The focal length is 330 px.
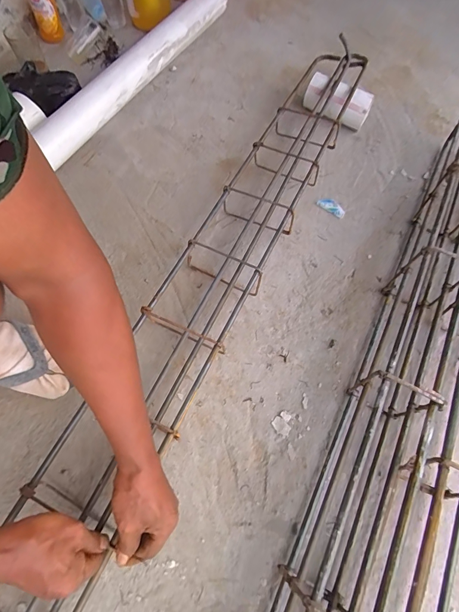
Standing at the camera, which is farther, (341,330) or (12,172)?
(341,330)

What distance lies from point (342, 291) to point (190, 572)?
50.3cm

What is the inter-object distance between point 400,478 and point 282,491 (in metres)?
0.18

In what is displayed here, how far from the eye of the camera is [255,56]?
0.97 m

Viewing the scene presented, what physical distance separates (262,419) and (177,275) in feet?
0.99

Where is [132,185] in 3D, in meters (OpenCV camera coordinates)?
(-0.216, -0.268, 0.734)

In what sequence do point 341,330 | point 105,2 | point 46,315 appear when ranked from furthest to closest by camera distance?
point 105,2 > point 341,330 > point 46,315

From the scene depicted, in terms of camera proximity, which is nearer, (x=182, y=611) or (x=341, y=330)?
(x=182, y=611)

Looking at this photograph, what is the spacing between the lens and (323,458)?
0.50 meters

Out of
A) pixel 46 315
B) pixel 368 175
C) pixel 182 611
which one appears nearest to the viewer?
pixel 46 315

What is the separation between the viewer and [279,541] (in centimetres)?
46.2

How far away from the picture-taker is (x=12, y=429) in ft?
1.67

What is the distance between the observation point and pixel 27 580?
313mm

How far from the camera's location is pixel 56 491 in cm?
47.7

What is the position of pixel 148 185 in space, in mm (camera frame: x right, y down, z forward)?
(-180, -265, 730)

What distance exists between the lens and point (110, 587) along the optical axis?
0.44m

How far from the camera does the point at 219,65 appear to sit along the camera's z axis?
3.212 ft

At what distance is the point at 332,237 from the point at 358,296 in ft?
0.46

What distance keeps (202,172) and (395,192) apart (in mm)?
442

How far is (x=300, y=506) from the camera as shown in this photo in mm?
478

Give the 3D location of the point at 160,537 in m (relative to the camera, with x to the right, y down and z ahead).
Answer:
(-0.077, 0.256, 0.365)

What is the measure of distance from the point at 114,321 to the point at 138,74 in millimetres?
796

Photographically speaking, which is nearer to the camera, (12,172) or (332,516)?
(12,172)
